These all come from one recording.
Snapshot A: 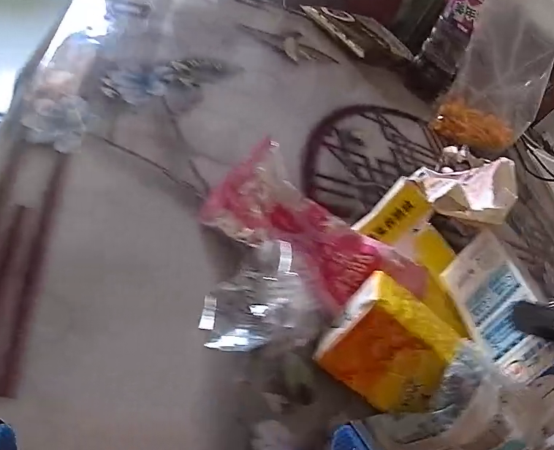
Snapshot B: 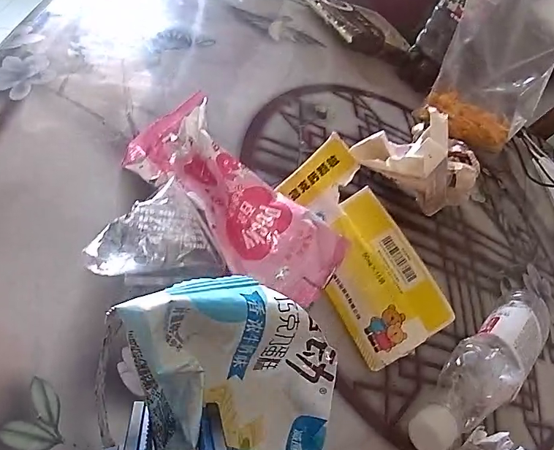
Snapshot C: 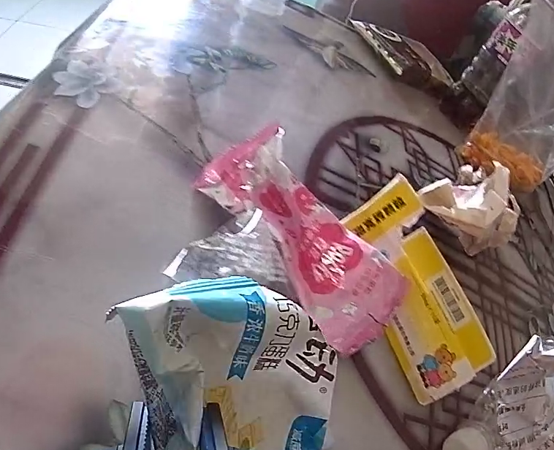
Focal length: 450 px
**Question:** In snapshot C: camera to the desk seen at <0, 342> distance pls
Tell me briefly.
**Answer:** 19.3 centimetres, roughly.

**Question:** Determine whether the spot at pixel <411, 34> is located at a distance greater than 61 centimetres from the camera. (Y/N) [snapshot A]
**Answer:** Y

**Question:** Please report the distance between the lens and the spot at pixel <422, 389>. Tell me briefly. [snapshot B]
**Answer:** Depth: 29.7 centimetres.

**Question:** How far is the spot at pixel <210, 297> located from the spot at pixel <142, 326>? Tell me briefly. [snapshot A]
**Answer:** approx 4.7 centimetres

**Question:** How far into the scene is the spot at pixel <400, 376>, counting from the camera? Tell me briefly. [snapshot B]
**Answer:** It's roughly 29.5 centimetres from the lens.

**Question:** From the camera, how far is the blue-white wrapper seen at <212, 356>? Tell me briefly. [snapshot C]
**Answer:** Around 10.5 centimetres.

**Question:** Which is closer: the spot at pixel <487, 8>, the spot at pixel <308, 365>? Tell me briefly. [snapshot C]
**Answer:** I'd say the spot at pixel <308, 365>.

